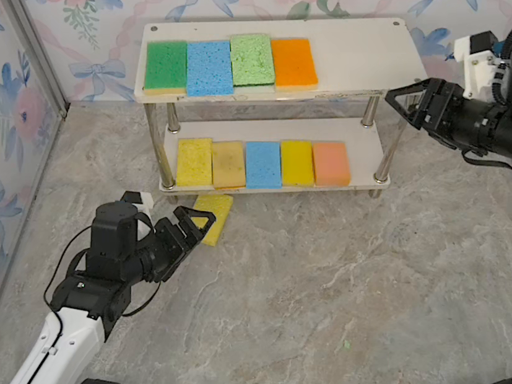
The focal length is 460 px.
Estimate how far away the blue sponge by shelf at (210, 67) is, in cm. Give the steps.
Edge pixels: (187, 68), (233, 66)
Real size ≈ 7.7 cm
Size in the image = √((233 - 187)² + (68 - 66)²) = 46 px
Distance from the camera = focal length · real size / size in the image = 460 · 7.7 / 46 = 77.0 cm
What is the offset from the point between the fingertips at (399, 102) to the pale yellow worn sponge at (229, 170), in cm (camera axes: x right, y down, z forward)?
-26.4, 10.9, 32.8
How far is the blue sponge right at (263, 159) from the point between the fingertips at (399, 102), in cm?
41.2
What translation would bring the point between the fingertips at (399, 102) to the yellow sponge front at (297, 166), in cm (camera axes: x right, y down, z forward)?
-11.7, 10.3, 33.8
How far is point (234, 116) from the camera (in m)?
1.206
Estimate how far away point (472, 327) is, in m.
0.867
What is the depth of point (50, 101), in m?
1.219
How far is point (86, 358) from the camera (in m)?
0.536
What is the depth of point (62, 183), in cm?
107.2
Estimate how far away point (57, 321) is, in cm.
53.7
